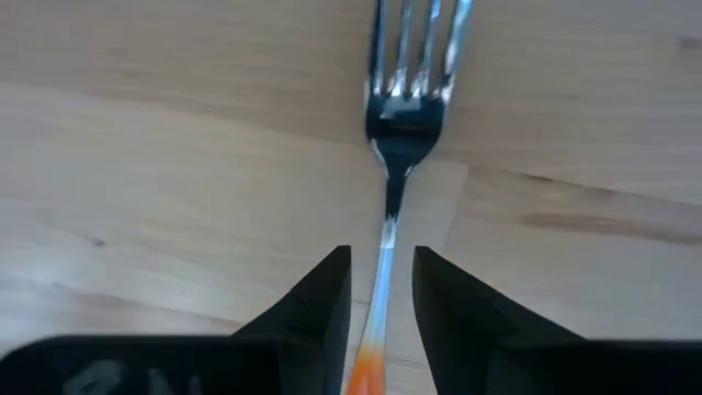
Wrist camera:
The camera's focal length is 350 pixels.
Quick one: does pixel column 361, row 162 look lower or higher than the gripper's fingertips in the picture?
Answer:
Higher.
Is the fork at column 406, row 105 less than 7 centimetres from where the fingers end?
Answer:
Yes.
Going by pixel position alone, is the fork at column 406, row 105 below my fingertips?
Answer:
No.
